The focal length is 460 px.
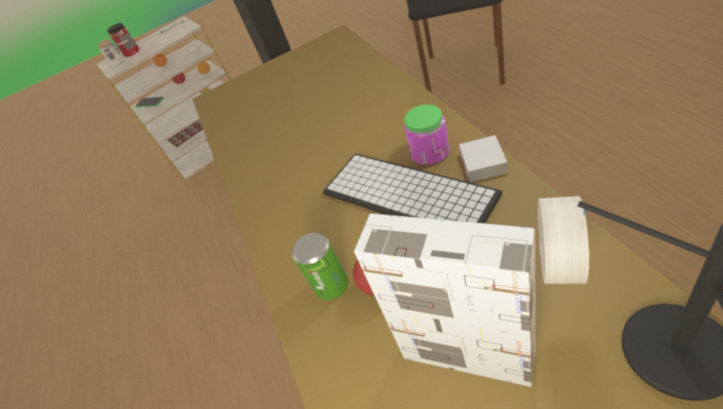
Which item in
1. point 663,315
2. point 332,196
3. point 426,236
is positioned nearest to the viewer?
point 426,236

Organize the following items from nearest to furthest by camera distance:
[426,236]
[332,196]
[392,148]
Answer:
1. [426,236]
2. [332,196]
3. [392,148]

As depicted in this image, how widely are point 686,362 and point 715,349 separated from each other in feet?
0.137

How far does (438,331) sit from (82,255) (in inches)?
92.35

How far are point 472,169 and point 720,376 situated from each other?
0.494 metres

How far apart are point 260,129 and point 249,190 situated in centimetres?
24.7

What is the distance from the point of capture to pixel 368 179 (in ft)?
3.285

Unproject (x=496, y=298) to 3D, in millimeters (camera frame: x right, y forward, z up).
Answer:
(146, 498, -102)

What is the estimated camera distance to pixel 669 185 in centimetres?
170.4

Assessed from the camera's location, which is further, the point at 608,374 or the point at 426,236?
the point at 608,374

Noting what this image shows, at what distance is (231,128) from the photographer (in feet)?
4.357

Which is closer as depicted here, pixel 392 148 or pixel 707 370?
pixel 707 370

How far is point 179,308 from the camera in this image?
1945mm

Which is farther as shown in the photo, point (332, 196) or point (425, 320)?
point (332, 196)

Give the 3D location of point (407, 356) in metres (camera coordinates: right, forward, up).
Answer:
(0.071, 0.708, -0.234)

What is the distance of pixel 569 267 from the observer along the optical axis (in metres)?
0.558

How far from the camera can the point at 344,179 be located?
1022 mm

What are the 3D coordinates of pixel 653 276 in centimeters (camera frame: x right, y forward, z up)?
(44.5, 70.1, -11.0)

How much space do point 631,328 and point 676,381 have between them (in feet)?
0.267

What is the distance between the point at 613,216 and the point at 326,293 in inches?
18.63

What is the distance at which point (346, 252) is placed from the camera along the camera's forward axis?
897mm

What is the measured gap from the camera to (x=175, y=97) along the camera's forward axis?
239.3 centimetres

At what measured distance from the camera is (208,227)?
2.248m
